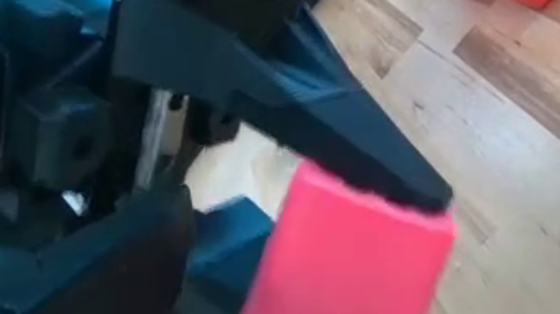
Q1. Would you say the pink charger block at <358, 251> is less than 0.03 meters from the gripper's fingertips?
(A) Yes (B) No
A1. (A)

